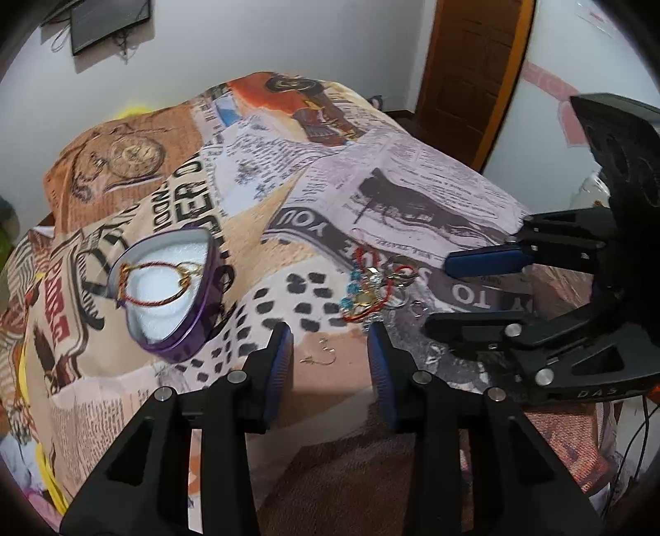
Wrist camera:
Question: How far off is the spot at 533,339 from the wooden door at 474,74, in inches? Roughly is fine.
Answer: approximately 79 inches

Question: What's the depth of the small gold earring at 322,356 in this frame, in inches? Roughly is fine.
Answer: approximately 5 inches

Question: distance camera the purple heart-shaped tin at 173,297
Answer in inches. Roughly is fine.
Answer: approximately 6 inches

